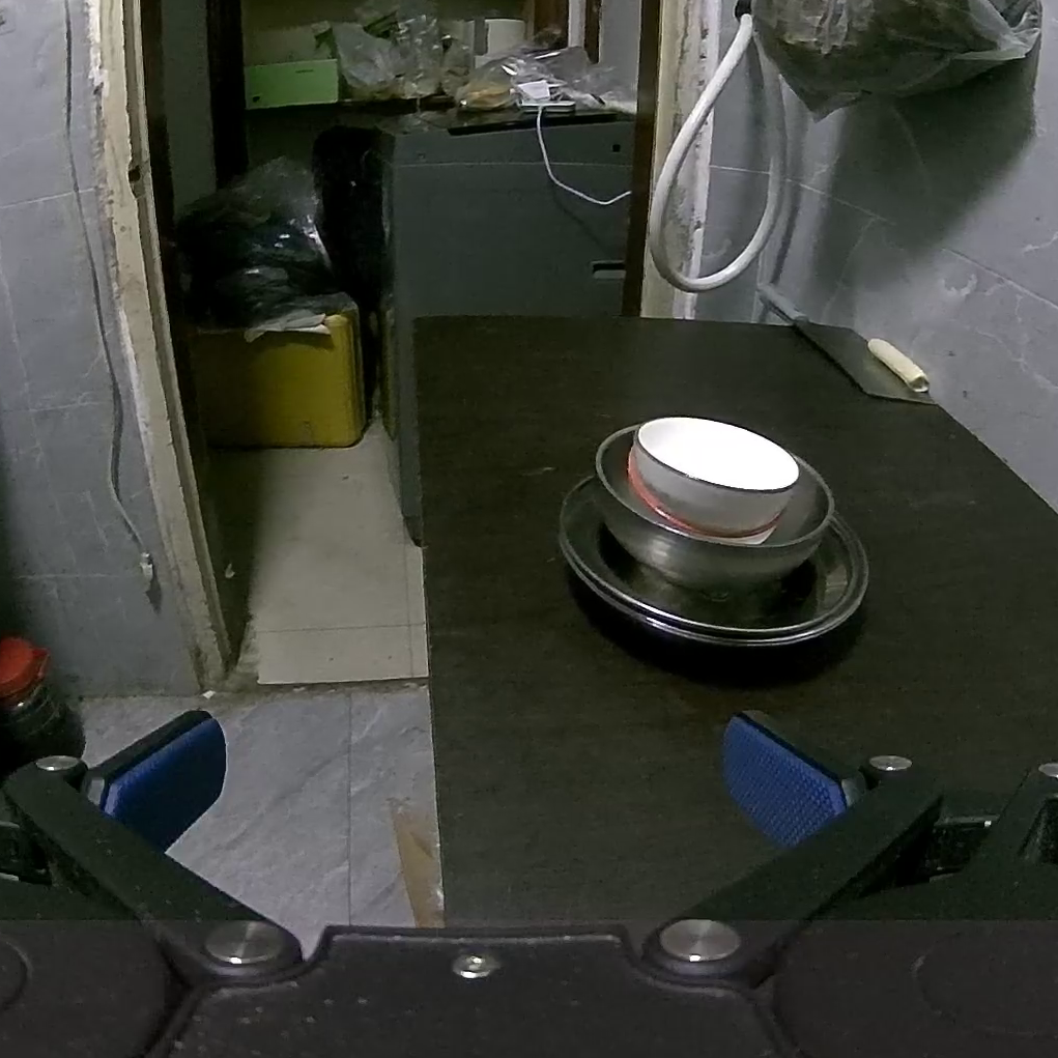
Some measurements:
> How far from the camera would you say the white bowl located at (721, 479) is? Use cm.
around 35.5 centimeters
> How wide is the white bowl located at (721, 479), so I know how far to open the claw? Use cm.
around 7.9 centimeters
